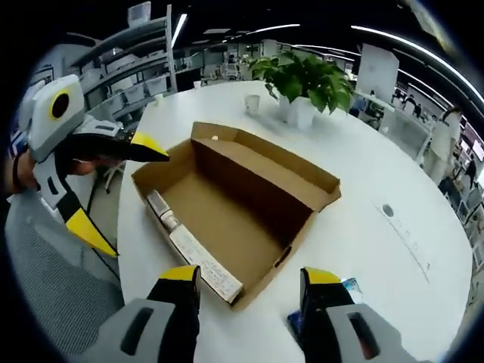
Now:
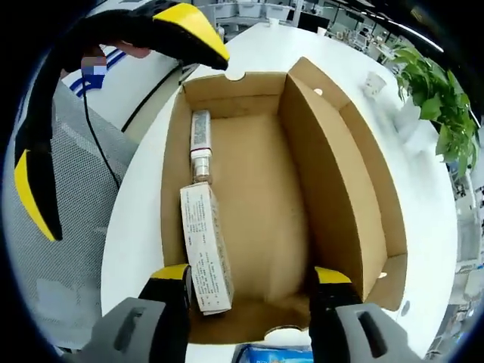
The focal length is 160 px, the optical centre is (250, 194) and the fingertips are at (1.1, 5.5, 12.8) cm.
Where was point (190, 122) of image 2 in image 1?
[147, 201]
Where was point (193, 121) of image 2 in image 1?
[149, 199]
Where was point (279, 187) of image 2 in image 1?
[226, 206]
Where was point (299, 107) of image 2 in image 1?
[209, 154]
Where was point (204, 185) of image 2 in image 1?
[182, 225]
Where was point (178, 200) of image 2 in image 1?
[169, 244]
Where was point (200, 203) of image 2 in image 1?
[185, 236]
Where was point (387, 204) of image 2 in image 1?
[304, 170]
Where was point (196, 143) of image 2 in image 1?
[160, 210]
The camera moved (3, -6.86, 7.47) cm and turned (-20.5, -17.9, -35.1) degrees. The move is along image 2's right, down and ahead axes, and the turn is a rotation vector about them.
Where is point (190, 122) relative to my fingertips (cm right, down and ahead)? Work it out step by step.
Match in image 1: (147, 201)
Lens distortion: too large to triangulate
Estimated depth ≈ 20.9 cm
Right of the camera ≈ -8.9 cm
Down from the camera ≈ -10.8 cm
From the fingertips = (right, down, depth) - fingertips = (-8.9, -10.8, 20.9) - (1.1, 5.5, 12.8) = (-10.0, -16.3, 8.1) cm
Between the fingers? no
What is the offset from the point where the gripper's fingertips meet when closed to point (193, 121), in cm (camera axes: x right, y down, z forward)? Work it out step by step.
Match in image 1: (149, 199)
Lens distortion: too large to triangulate
Estimated depth ≈ 21.1 cm
Right of the camera ≈ -8.4 cm
Down from the camera ≈ -10.9 cm
From the fingertips = (right, down, depth) - fingertips = (-8.4, -10.9, 21.1) - (1.1, 5.5, 12.8) = (-9.5, -16.4, 8.3) cm
Between the fingers? no
